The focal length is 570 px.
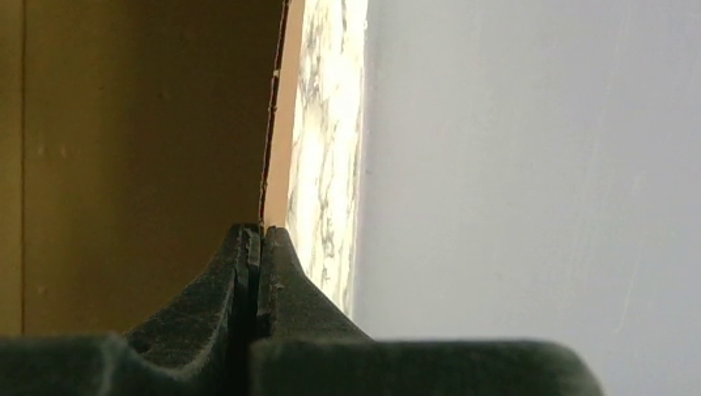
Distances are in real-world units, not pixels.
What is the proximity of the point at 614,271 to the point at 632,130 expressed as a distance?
15.5 centimetres

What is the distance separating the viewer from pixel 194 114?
174 millimetres

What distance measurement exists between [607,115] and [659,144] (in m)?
0.05

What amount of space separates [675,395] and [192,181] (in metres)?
0.67

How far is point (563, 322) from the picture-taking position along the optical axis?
2.231ft

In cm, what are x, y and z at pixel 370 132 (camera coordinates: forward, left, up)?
(65.9, -2.1, 7.6)

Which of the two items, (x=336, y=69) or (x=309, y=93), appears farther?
(x=336, y=69)

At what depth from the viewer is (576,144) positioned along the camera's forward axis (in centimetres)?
59.9

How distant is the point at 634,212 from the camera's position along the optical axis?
0.61 metres

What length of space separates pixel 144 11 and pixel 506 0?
0.47 m

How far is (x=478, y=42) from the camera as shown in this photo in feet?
1.93

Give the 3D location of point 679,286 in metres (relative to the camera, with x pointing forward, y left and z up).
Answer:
(0.624, -0.332, -0.089)

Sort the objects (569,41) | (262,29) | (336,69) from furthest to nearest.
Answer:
1. (569,41)
2. (336,69)
3. (262,29)

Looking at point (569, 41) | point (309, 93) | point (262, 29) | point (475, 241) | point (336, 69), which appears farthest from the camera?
point (475, 241)

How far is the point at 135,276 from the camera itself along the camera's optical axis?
0.18 metres

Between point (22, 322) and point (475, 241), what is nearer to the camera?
point (22, 322)

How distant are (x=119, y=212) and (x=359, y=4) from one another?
41.5 centimetres

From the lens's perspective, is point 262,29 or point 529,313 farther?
point 529,313

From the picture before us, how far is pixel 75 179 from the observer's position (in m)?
0.18

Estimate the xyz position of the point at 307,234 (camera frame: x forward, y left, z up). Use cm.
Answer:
(50.4, 3.9, -3.2)

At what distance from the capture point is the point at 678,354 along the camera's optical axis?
0.65m

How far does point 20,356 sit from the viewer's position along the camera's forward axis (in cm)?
3.2

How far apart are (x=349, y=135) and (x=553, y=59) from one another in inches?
8.33
